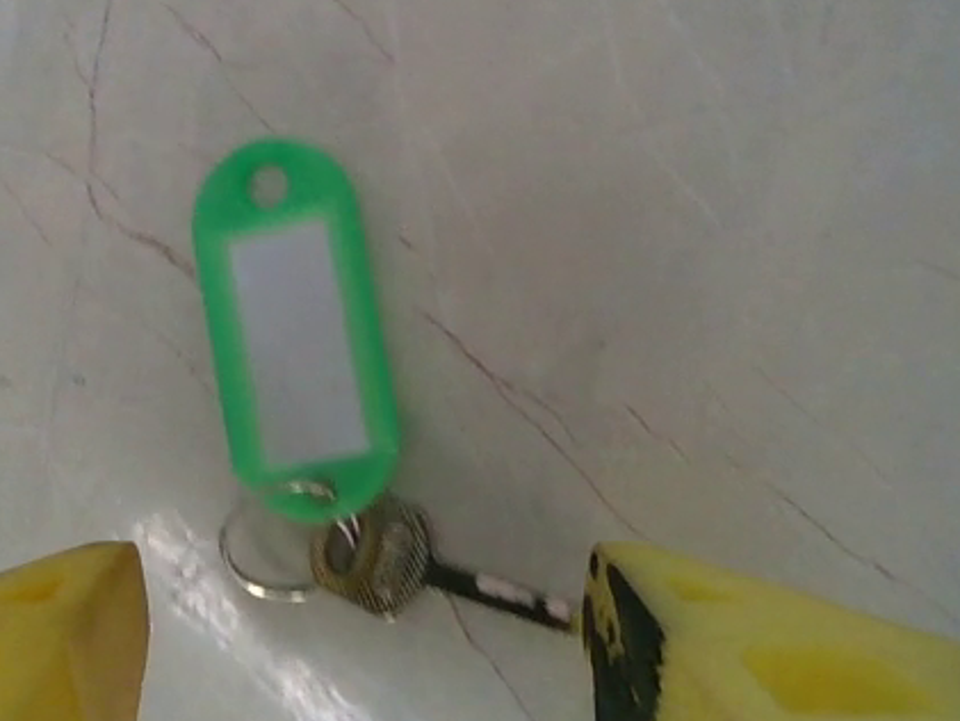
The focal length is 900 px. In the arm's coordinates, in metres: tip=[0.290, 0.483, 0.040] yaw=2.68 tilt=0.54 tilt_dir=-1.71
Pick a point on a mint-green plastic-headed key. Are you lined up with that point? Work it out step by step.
Mint-green plastic-headed key: at (306, 395)
Going straight down, the gripper lands at: (393, 539)
Offset right in the image ~ -0.010 m
Offset up in the image ~ 0.018 m
Image right, in the arm's axes = (cos(yaw), sin(yaw)) = (cos(2.68), sin(2.68)) = (-0.895, 0.445)
Image up, in the arm's axes = (-sin(yaw), cos(yaw)) = (-0.445, -0.895)
Move = offset right * image right + offset up * image up = -0.010 * (-0.895, 0.445) + 0.018 * (-0.445, -0.895) = (0.001, -0.021) m
Goal = tip + move = (0.290, 0.483) + (0.001, -0.021) = (0.291, 0.462) m
Distance to move = sqrt(0.001**2 + (-0.021)**2) = 0.021 m
Lined up (within 0.02 m)? 0.021 >= 0.02, so no
